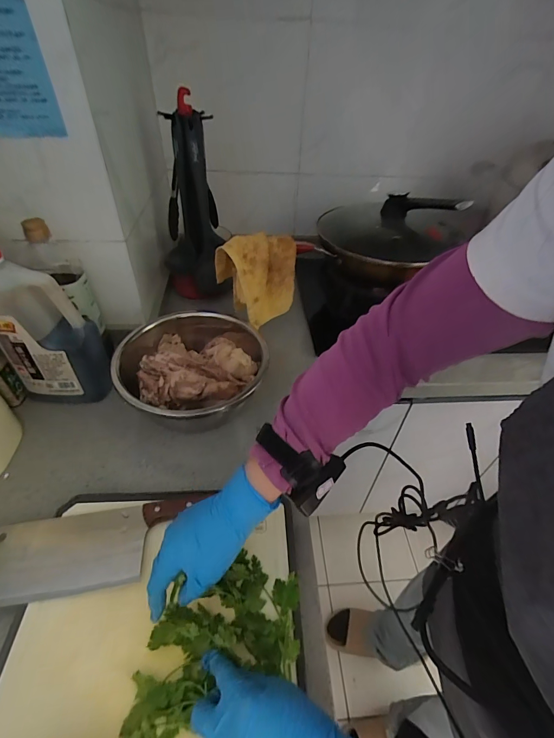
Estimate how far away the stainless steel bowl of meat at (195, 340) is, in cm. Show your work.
Endpoints: (110, 367), (268, 367)
Actual size ≈ 28.2 cm
Size in pixels = 268 − 110 = 158 px
Focal length ≈ 350 px
Distance from the camera = focal length × actual size / size in pixels = 350 × 28.2 / 158 = 62.5 cm
